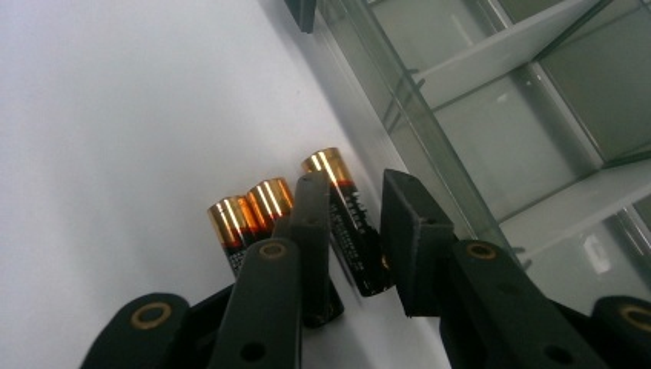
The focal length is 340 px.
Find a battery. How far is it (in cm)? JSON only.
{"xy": [355, 234], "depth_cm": 9.4}
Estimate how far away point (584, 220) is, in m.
0.076
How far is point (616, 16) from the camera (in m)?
0.126
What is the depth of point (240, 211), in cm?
11.1
